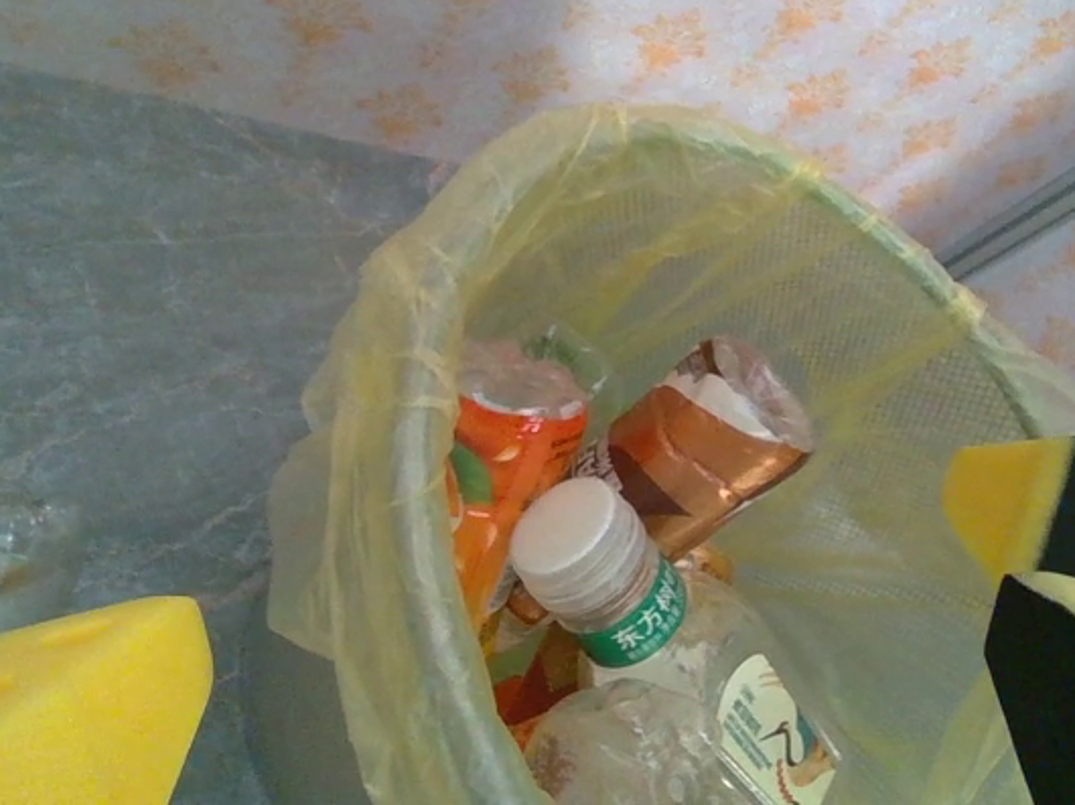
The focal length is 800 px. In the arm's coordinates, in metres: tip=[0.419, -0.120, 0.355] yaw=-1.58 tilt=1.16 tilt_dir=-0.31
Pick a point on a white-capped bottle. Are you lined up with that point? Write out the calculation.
White-capped bottle: pixel (591, 566)
Spot straight below the gripper: (368, 707)
Gap right in the picture: about 0.074 m
Gap up in the picture: about 0.050 m
Picture right, in the arm's axes = (cos(yaw), sin(yaw)) = (cos(-1.58), sin(-1.58)) = (-0.009, -1.000)
Picture up, in the arm's axes = (-sin(yaw), cos(yaw)) = (1.000, -0.009)
Move = gap right * picture right + gap up * picture up = 0.074 * (-0.009, -1.000) + 0.050 * (1.000, -0.009) = (0.049, -0.074) m
Goal = tip + move = (0.419, -0.120) + (0.049, -0.074) = (0.468, -0.194) m
Distance to move = sqrt(0.049^2 + (-0.074)^2) = 0.089 m
Lined up (within 0.02 m)? 0.089 >= 0.02, so no
